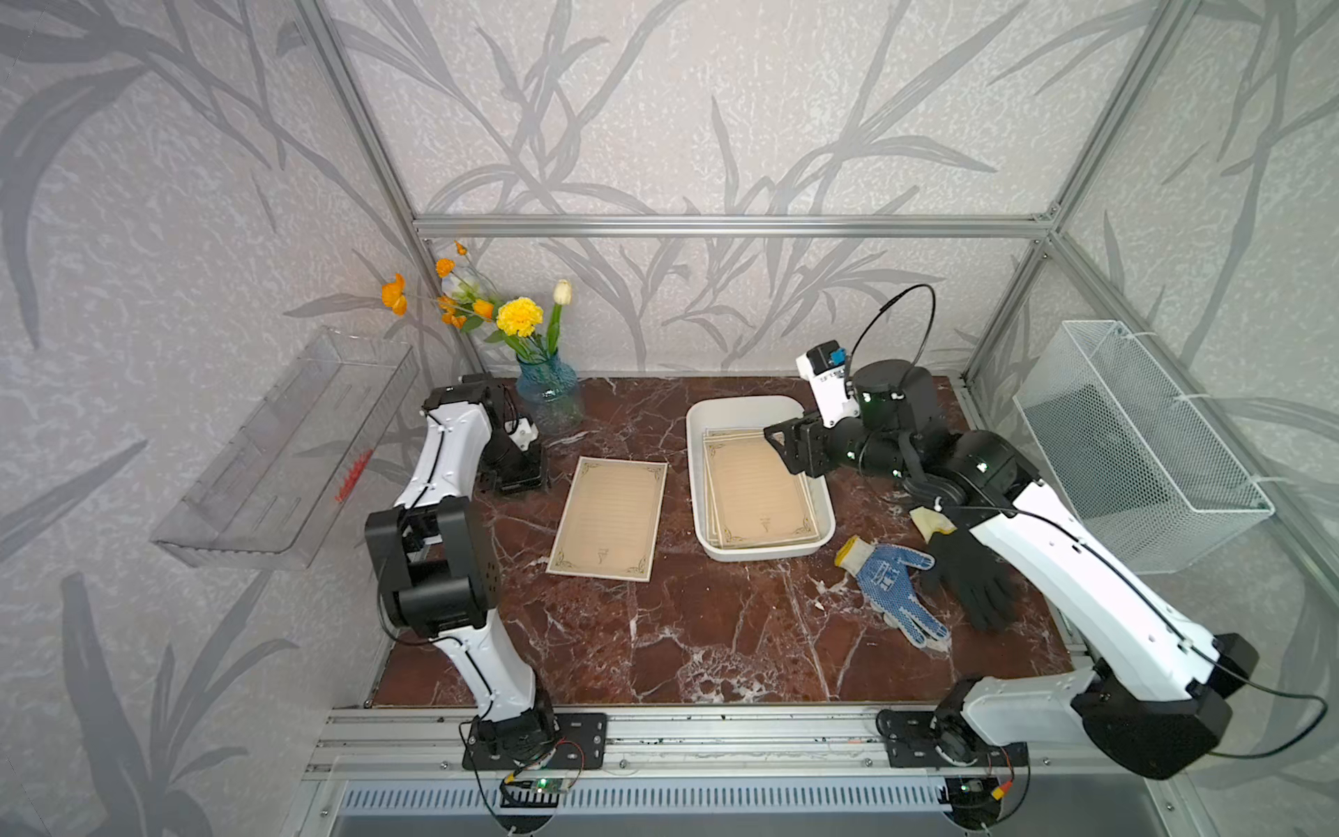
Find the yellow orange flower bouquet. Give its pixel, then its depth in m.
(465, 299), 1.020 m
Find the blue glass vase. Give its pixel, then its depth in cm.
(550, 392), 104.5 cm
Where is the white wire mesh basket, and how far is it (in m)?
(1178, 502), 0.597 m
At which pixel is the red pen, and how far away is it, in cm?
(351, 479), 66.7 cm
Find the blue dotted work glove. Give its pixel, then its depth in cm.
(883, 572), 91.6 cm
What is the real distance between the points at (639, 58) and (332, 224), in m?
0.533
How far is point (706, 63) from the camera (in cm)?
78.4
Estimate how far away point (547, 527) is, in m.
0.981
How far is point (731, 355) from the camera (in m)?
1.232
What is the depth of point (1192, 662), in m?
0.389
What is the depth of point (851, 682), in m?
0.811
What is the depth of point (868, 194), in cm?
94.1
